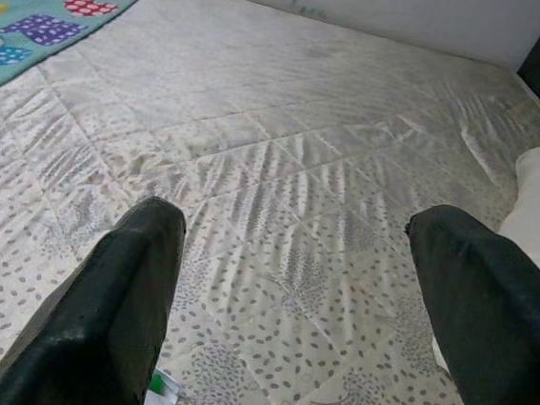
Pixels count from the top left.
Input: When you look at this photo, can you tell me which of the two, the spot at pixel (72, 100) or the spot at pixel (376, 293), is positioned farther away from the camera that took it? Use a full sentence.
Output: In this photo, of the spot at pixel (72, 100) and the spot at pixel (376, 293), the more distant one is the spot at pixel (72, 100).
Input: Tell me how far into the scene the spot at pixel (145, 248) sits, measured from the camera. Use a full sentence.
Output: The camera is separated from the spot at pixel (145, 248) by 7.4 cm.
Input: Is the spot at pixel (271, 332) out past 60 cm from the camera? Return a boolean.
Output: False
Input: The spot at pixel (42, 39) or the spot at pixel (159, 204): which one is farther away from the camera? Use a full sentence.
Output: Comparing how far the spot at pixel (42, 39) and the spot at pixel (159, 204) are from the camera, the farther is the spot at pixel (42, 39).
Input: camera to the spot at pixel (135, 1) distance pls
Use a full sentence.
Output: In camera coordinates, the spot at pixel (135, 1) has a depth of 107.9 cm.
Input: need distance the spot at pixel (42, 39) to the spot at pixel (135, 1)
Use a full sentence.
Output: The direct distance between the spot at pixel (42, 39) and the spot at pixel (135, 1) works out to 35.8 cm.
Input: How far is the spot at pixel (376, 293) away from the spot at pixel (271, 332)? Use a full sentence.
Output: From the spot at pixel (376, 293) to the spot at pixel (271, 332) it is 16.1 cm.
